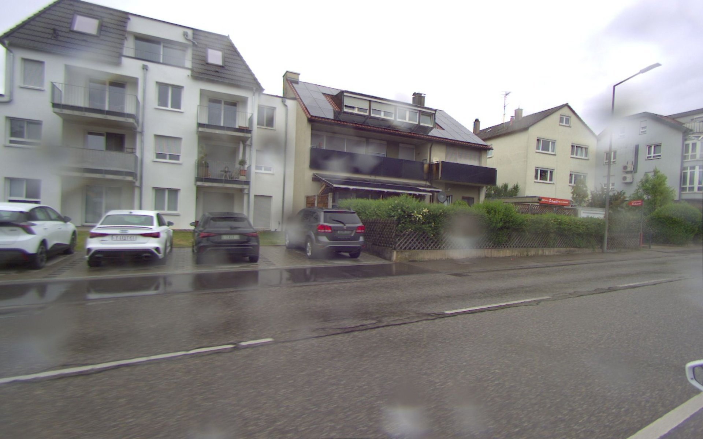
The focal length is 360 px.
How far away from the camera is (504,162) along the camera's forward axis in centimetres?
3562

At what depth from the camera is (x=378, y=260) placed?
11914mm

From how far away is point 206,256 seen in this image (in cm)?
1106

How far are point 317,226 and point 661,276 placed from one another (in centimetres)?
1002

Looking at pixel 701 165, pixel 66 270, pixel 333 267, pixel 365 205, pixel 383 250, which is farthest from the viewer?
pixel 701 165

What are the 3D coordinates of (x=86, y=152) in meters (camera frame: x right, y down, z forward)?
(-12.93, -3.22, 17.40)

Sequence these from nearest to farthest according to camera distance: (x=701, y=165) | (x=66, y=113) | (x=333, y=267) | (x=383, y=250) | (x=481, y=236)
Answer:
(x=333, y=267) → (x=383, y=250) → (x=481, y=236) → (x=66, y=113) → (x=701, y=165)

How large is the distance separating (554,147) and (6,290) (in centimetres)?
3885

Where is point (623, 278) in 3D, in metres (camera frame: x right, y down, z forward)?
(7.27, 1.47, 9.75)

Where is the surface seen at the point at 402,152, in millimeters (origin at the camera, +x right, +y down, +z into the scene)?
(3569, -4991, 26888)

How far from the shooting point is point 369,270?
13.7m

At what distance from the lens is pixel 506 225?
15.0m

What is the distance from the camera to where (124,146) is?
20.2m

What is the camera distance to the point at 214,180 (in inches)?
784

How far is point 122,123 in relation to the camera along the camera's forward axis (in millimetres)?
20113

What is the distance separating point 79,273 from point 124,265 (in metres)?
0.95

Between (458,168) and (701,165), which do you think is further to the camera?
(701,165)

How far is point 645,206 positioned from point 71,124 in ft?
145

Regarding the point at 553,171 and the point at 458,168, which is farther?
the point at 553,171

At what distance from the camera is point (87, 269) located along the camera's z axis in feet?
27.9

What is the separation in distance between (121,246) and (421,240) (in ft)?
29.5

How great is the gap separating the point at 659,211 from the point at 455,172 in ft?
49.9

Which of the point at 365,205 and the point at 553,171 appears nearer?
the point at 365,205
